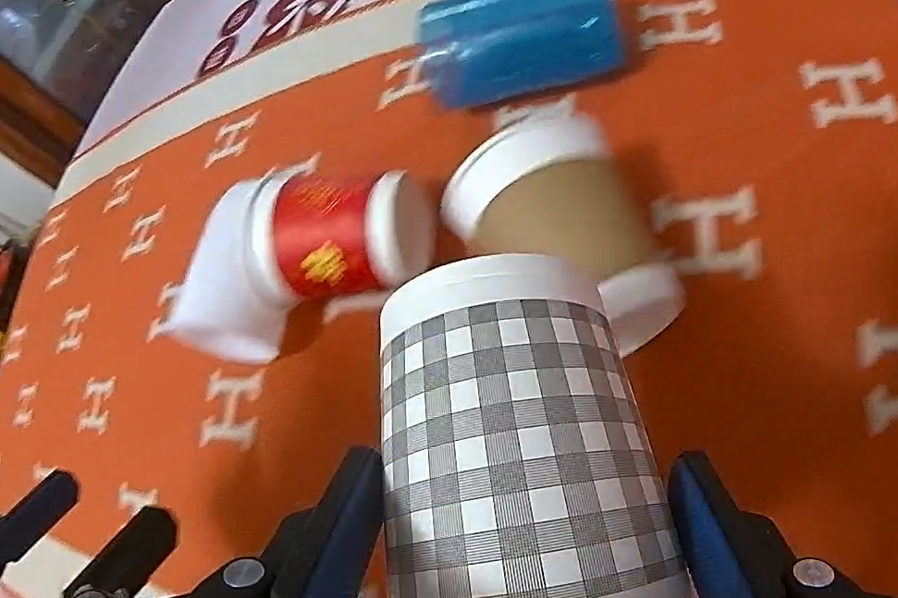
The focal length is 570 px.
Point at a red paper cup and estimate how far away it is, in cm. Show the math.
Location: (328, 237)
Endpoints: (342, 179), (344, 295)
Apparent size = sqrt((344 - 342)^2 + (295 - 179)^2) = 116 px
Real size ≈ 5.4 cm
Distance = focal length * real size / apparent size = 570 * 5.4 / 116 = 26.5 cm
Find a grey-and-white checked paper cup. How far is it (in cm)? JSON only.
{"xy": [539, 587], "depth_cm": 8.3}
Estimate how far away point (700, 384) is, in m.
0.221
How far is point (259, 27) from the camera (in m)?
0.473
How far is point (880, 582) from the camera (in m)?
0.168
